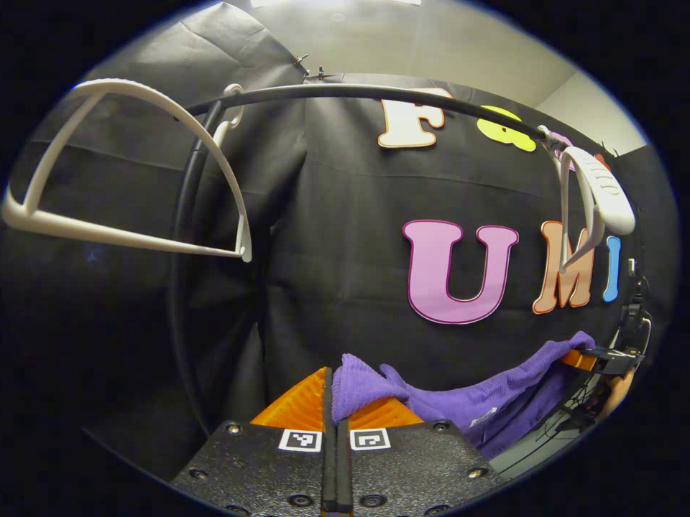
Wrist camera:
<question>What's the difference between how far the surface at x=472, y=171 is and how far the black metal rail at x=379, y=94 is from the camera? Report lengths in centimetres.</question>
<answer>35.8 cm.</answer>
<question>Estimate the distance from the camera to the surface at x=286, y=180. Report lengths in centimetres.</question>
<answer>49.9 cm.</answer>
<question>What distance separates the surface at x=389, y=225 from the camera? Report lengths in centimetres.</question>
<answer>54.2 cm.</answer>
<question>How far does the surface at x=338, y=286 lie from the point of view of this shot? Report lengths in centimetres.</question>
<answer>54.1 cm.</answer>
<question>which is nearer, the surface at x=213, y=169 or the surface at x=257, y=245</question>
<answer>The surface at x=213, y=169.</answer>
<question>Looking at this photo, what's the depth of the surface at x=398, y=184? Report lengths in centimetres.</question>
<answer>54.2 cm.</answer>
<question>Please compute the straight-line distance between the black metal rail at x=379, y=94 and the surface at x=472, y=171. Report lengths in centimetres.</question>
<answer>48.5 cm.</answer>
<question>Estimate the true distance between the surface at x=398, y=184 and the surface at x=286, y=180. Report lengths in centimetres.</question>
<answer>27.5 cm.</answer>
